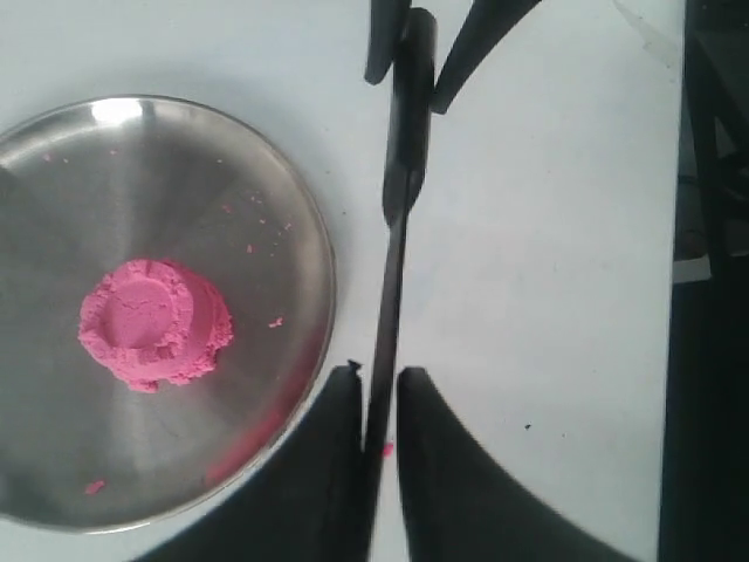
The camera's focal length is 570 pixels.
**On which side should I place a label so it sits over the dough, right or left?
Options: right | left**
left

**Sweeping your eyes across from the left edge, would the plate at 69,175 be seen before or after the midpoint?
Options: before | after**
before

